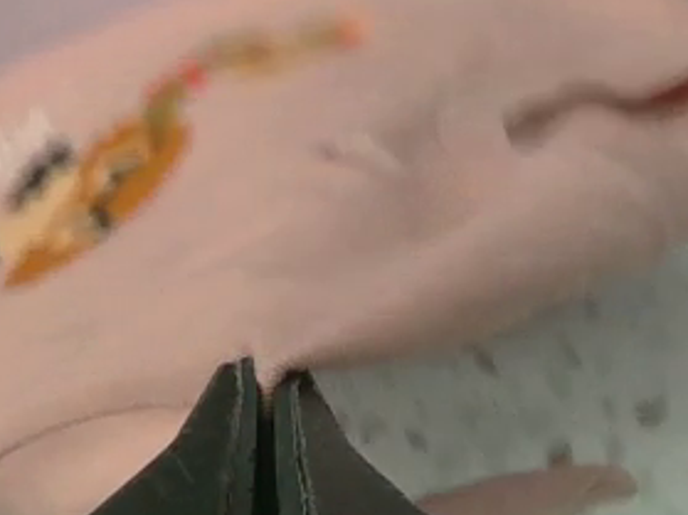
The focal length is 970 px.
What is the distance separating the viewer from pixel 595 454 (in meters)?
0.559

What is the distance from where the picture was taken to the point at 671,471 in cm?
53.5

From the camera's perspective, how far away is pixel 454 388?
2.029 feet

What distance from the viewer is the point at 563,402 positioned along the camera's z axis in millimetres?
581

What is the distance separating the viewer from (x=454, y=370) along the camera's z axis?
2.047 ft

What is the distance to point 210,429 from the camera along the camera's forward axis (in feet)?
0.365

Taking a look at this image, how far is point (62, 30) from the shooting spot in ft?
1.872
